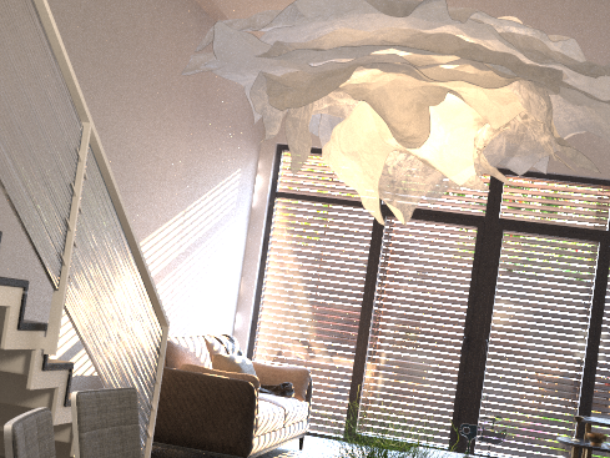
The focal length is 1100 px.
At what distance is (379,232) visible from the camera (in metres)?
11.2

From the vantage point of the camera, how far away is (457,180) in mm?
2562

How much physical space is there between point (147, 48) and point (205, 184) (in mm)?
1986

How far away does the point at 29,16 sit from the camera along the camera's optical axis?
4.05m

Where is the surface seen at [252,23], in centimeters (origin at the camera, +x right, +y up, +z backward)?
(-12, 46, -249)

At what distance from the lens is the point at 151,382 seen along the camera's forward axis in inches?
233

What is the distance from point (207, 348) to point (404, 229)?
2.98 m

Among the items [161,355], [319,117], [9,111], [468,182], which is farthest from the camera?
[161,355]

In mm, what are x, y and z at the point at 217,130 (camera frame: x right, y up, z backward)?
(-777, 875, -9829)

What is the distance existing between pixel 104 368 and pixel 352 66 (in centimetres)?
323

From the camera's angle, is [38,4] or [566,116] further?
[38,4]

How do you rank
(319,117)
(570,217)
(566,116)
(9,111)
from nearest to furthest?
(566,116) < (319,117) < (9,111) < (570,217)

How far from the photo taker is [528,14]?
7.50 m

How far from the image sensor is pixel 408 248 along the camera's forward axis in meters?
11.2

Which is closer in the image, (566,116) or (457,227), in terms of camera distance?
(566,116)

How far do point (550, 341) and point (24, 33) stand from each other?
7.81 metres

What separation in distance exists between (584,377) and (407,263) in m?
2.04

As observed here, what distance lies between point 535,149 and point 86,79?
4577mm

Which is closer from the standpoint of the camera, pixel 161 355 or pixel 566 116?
pixel 566 116

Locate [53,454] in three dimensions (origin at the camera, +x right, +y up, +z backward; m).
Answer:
(-0.58, -0.52, -2.52)

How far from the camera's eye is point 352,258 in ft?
37.0

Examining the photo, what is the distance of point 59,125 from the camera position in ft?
14.5

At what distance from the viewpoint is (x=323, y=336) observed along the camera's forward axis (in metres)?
11.3
